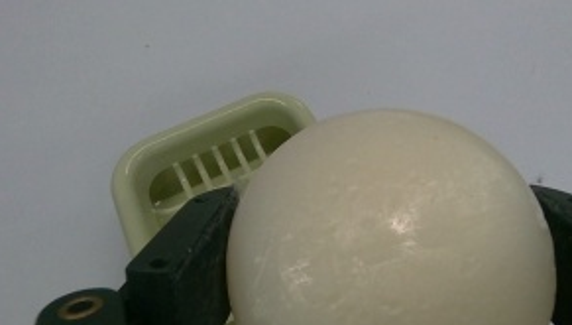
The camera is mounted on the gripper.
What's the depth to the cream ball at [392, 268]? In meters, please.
Around 0.068 m
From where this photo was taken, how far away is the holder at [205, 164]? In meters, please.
Around 0.189 m
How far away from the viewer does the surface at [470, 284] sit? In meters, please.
Around 0.067 m
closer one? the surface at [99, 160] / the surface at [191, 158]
The surface at [191, 158]
